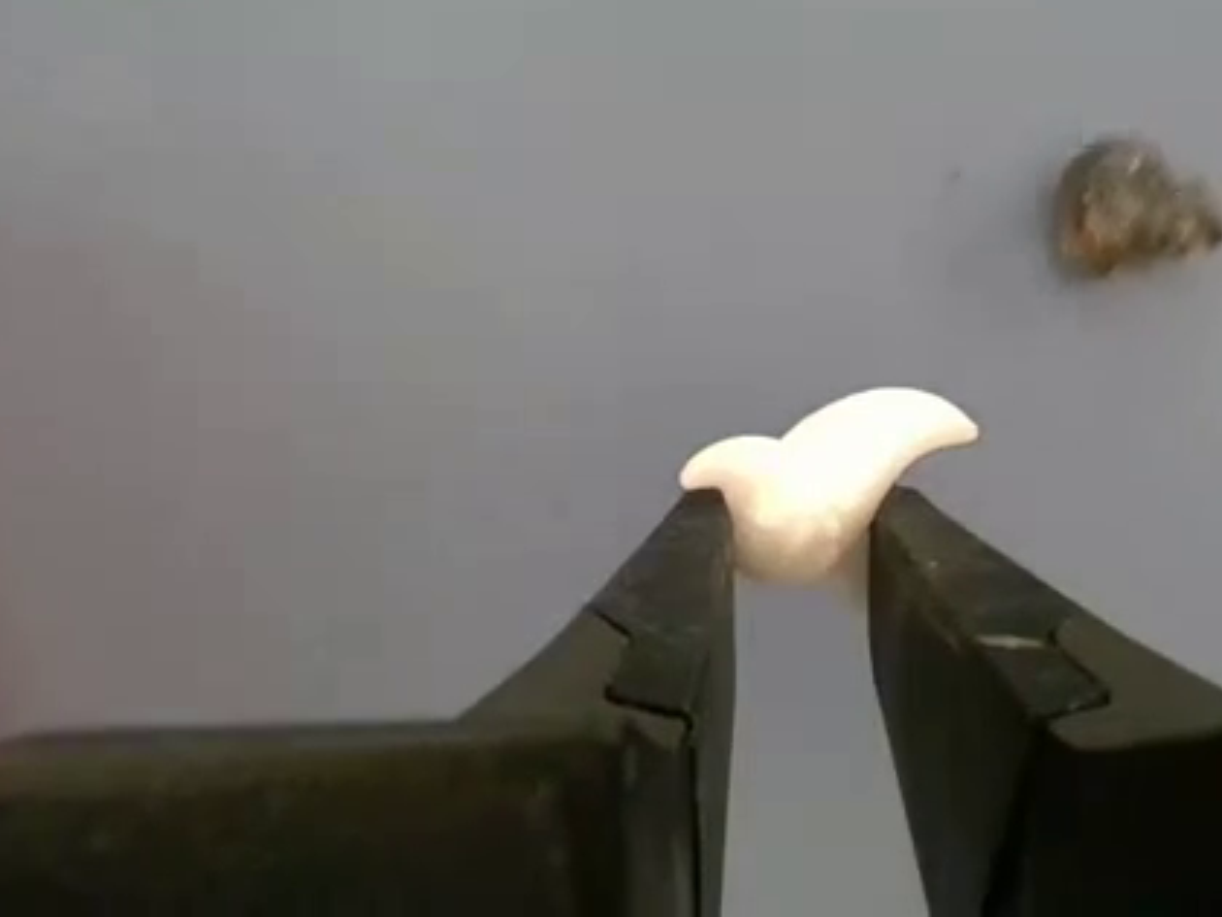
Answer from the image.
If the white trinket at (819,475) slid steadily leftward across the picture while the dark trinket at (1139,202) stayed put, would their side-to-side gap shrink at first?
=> no
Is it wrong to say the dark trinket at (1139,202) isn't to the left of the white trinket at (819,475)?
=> no
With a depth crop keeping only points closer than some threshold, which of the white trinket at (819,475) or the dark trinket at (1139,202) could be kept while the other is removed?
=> the white trinket
